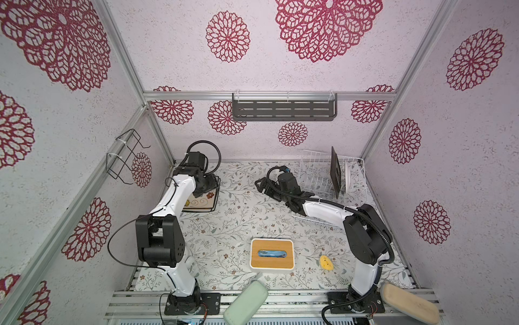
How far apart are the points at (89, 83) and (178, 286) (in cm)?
71.1
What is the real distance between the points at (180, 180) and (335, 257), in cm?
70.9
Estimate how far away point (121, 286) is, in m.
0.828
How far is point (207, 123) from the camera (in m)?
1.072
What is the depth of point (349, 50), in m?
0.817
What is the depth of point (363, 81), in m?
0.914
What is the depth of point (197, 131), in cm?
111.4
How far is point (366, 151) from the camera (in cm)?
121.0
